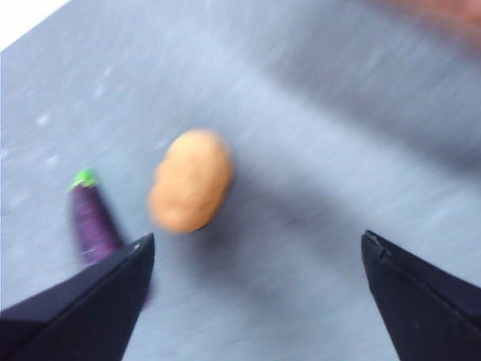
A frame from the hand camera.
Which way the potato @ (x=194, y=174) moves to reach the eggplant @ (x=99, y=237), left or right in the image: left.
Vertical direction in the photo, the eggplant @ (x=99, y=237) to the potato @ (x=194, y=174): up.
